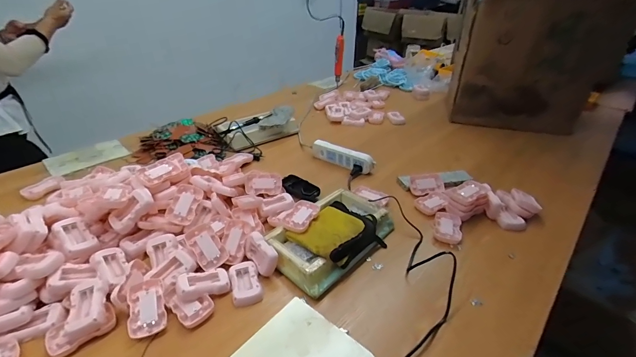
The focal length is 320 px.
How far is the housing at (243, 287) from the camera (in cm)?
57.4
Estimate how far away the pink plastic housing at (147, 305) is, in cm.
51.9
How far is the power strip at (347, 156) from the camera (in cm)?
94.3
